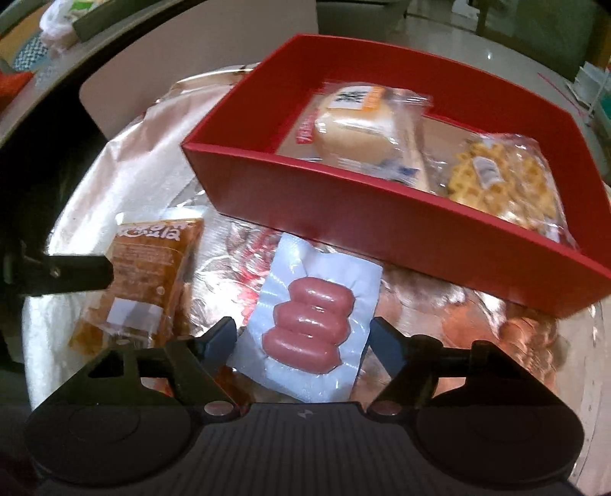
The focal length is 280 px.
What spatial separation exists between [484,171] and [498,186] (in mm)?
15

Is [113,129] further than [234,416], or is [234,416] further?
[113,129]

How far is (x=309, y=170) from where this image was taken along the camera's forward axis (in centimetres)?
12.7

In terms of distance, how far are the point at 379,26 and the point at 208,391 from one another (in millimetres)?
869

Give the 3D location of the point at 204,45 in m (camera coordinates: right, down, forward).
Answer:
(-0.140, -0.297, 0.298)

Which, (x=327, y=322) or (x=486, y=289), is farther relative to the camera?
(x=486, y=289)

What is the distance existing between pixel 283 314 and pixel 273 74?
19.1cm

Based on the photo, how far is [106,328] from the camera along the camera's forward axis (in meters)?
0.142

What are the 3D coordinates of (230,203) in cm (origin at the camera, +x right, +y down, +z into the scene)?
(-4.9, -3.6, 18.2)

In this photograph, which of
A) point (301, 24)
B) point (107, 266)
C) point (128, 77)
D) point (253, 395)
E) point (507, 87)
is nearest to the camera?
point (107, 266)

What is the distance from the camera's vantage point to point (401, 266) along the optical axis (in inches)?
6.92

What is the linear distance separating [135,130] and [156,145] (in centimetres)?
3.0

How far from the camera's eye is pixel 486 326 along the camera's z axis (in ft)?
0.499

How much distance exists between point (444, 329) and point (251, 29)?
20.07 inches

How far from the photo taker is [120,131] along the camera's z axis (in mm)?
253

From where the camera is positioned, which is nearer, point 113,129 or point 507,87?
point 507,87

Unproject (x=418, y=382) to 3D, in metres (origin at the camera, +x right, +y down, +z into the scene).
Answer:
(0.030, 0.033, 0.067)

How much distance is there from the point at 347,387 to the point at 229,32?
18.68 inches

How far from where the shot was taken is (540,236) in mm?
102

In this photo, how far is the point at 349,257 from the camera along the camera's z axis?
172 millimetres

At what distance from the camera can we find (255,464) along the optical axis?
0.130 ft

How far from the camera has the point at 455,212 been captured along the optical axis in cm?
11.2

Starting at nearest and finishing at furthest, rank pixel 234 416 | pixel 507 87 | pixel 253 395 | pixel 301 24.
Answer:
pixel 234 416 → pixel 253 395 → pixel 507 87 → pixel 301 24
